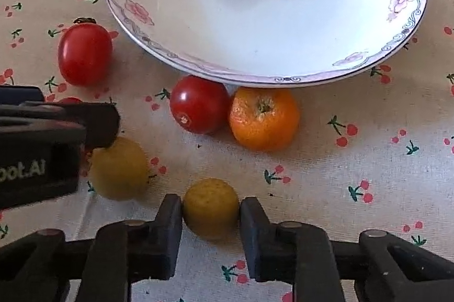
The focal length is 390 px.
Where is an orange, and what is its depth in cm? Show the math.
Location: (264, 118)
Edge pixels: (228, 118), (299, 122)
Size in the image = √((299 - 228)² + (122 - 118)²) = 71 px
True size ≈ 3.2 cm
Distance from the camera = focal length · true size / size in the image = 390 · 3.2 / 71 = 17.6 cm
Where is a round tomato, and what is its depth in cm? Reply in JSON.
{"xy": [200, 103], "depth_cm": 17.8}
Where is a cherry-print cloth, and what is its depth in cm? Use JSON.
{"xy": [441, 196], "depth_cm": 16.4}
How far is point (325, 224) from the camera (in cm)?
16.7
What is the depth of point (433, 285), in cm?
6.1
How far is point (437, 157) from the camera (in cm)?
17.3
